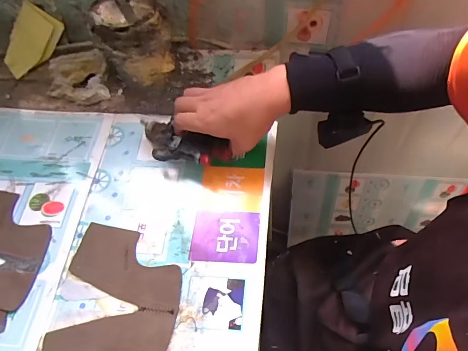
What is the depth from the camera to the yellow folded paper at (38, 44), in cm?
55.6
